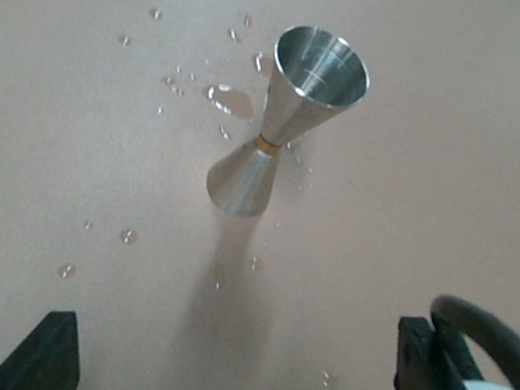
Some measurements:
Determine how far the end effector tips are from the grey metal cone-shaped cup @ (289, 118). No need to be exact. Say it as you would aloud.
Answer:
one hundred sixteen millimetres
